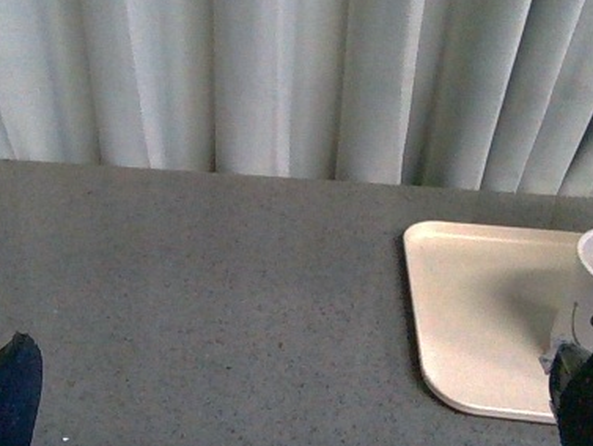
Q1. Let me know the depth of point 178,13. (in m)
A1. ~0.616 metres

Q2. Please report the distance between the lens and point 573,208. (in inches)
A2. ~25.9 inches

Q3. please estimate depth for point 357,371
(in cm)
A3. ~43.4 centimetres

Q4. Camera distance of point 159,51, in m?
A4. ~0.629 metres

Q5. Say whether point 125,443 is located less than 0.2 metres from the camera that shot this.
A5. No

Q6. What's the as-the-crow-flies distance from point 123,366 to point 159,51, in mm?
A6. ~344 millimetres

